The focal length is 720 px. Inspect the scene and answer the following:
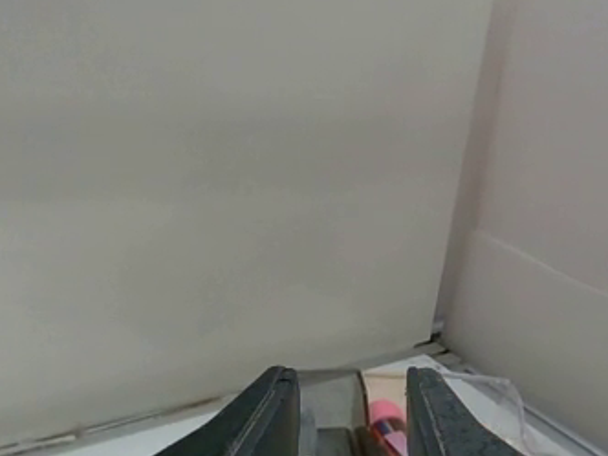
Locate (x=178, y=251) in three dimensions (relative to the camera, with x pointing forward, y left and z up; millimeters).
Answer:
(678, 114, -24)

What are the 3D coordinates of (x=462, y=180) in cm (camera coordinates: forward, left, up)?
(87.8, -19.6, 5.8)

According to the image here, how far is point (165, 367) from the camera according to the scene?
0.708 metres

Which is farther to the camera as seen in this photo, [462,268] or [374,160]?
[462,268]

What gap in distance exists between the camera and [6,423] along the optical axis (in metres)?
0.633

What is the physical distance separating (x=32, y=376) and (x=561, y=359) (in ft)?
1.812

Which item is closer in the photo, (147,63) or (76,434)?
(147,63)

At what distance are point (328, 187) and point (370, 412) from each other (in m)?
0.238

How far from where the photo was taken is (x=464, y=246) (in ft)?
2.972

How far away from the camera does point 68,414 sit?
66.4 centimetres

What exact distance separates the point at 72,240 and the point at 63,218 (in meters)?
0.021

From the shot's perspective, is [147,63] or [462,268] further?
[462,268]

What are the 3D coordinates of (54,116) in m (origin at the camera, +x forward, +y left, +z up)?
(0.577, 0.188, 0.083)

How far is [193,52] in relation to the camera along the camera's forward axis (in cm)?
62.5

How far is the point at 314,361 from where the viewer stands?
82.6cm

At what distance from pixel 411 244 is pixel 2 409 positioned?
0.470m

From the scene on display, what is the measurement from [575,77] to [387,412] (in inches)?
15.92

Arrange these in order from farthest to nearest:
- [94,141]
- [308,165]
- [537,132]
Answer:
[537,132], [308,165], [94,141]

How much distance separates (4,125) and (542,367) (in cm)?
60.8

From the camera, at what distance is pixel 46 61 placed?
0.562 metres

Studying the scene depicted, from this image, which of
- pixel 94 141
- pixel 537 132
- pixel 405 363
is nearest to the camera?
pixel 94 141

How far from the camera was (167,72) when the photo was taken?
0.618m

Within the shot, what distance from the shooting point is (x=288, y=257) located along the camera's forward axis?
0.754 meters
